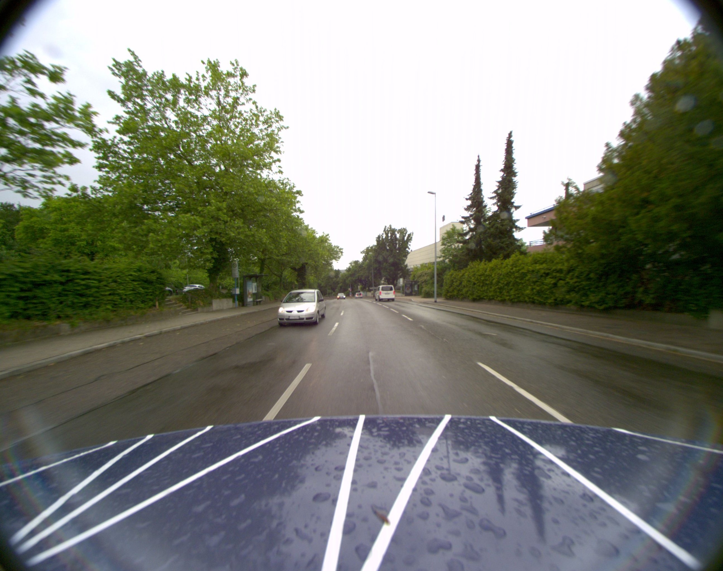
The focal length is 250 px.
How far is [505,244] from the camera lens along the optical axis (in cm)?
2156

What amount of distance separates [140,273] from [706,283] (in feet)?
66.6

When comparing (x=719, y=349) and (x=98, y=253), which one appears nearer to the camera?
(x=719, y=349)

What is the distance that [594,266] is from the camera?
34.8 feet

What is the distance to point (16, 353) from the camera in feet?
20.6

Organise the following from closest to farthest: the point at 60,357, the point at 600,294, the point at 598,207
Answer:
the point at 60,357 < the point at 598,207 < the point at 600,294

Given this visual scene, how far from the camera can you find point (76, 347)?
703 centimetres

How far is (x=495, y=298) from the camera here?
18.1 metres

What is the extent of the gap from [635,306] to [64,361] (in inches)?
678

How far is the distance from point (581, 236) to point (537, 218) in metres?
19.1

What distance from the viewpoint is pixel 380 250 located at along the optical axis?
181 ft

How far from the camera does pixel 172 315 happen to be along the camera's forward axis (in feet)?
42.2

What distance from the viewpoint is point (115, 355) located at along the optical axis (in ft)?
22.0

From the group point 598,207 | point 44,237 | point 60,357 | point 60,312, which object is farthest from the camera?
point 44,237

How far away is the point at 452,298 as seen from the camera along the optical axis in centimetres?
2529

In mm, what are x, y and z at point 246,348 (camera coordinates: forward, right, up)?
(7416, -3408, -1740)

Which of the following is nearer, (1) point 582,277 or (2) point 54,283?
(2) point 54,283

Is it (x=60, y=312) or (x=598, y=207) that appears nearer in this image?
(x=598, y=207)

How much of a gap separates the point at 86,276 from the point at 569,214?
17013 mm

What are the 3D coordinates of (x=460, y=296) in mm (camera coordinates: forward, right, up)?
(23406, 9042, -774)

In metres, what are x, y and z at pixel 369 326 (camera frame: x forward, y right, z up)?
(10.50, 0.27, -1.58)

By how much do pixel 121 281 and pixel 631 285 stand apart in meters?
19.7

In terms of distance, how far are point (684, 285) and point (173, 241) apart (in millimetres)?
19733
